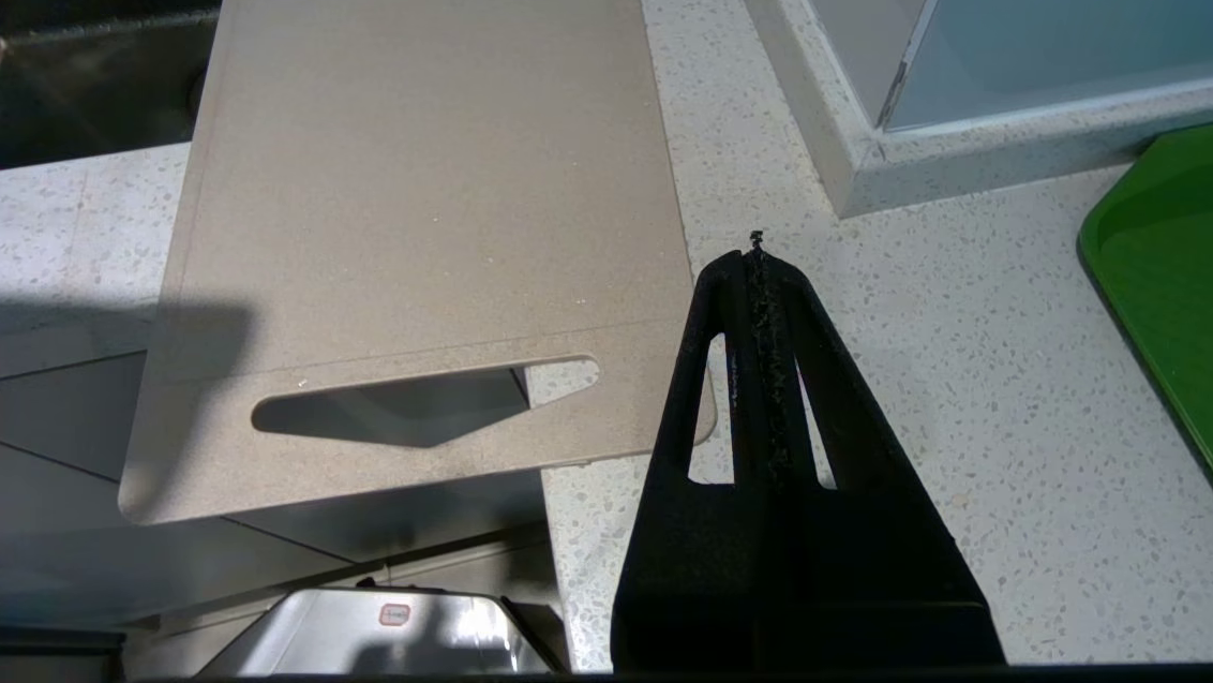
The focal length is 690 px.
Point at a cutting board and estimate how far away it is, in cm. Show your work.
Pixel: (428, 228)
Endpoints: (174, 229), (675, 196)
Apparent size = sqrt((675 - 174)^2 + (229 - 196)^2) = 502 px
Real size ≈ 25.1 cm
Distance = focal length * real size / apparent size = 690 * 25.1 / 502 = 34.5 cm
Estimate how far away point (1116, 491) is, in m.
0.289
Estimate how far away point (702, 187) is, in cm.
35.7
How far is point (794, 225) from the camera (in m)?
0.346
